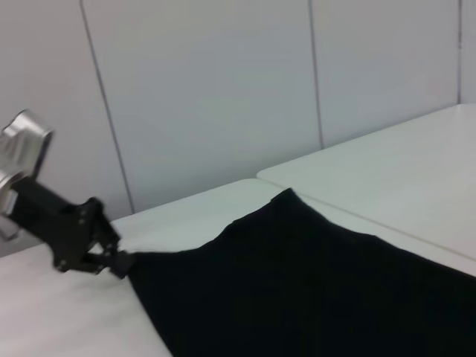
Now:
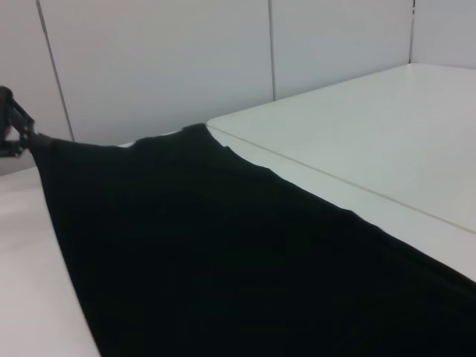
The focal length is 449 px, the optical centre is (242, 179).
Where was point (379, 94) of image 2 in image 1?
[430, 136]
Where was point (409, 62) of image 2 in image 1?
[458, 102]
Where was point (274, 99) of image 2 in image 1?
[322, 146]
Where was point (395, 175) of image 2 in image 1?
[459, 225]
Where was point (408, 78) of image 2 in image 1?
[459, 117]
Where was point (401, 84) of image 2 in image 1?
[453, 124]
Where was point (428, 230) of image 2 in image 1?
out of view
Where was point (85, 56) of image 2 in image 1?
[139, 118]
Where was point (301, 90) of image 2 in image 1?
[348, 135]
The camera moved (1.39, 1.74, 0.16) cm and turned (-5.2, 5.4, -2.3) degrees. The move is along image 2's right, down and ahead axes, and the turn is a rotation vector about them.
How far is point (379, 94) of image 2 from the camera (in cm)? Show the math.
Same point in image 1: (430, 136)
Lens distortion: small
Without the rotation = (430, 136) rotated by (5.2, -5.4, 2.3) degrees = (386, 103)
Shift in y = 103 − 94 = 9 px, too small to triangulate
Depth by eye ≈ 89.0 cm
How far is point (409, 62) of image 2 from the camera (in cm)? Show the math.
Same point in image 1: (458, 102)
Lens distortion: small
Without the rotation = (458, 102) rotated by (5.2, -5.4, 2.3) degrees = (415, 71)
Shift in y = 71 − 62 = 9 px, too small to triangulate
Depth by eye ≈ 111.8 cm
